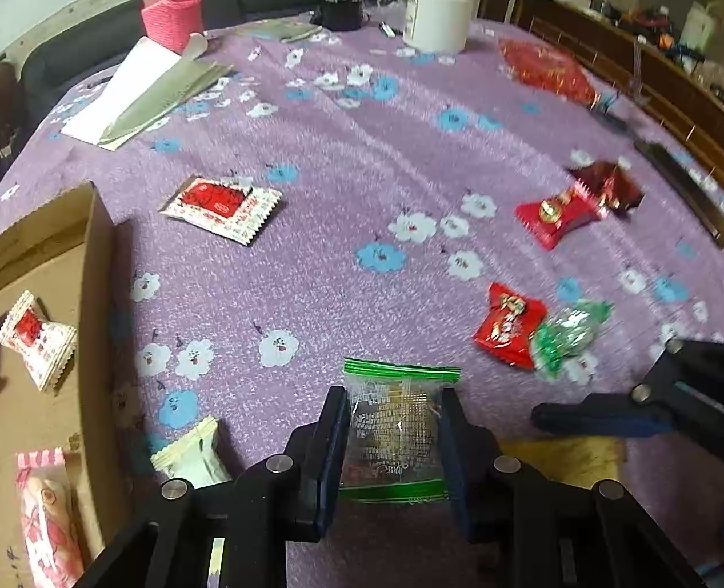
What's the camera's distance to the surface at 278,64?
33 cm
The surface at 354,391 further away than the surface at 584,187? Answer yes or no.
no
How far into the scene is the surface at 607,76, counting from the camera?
73 cm
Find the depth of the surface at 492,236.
19 cm
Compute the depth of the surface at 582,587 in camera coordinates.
4 cm
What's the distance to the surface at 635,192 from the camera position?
19 cm
